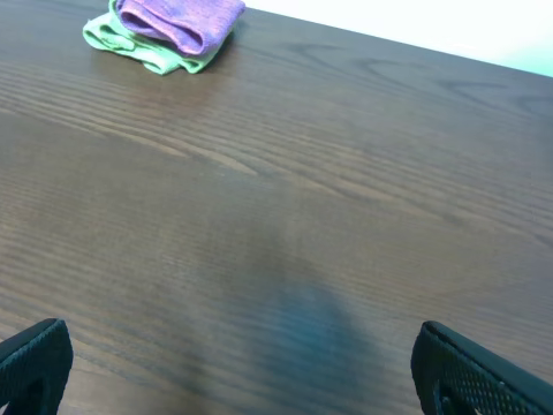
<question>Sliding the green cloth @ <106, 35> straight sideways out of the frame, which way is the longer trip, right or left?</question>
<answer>Right.</answer>
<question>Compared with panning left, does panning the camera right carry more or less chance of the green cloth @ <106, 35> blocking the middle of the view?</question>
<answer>Less.</answer>
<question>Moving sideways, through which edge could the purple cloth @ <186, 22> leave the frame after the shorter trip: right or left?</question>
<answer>Left.</answer>
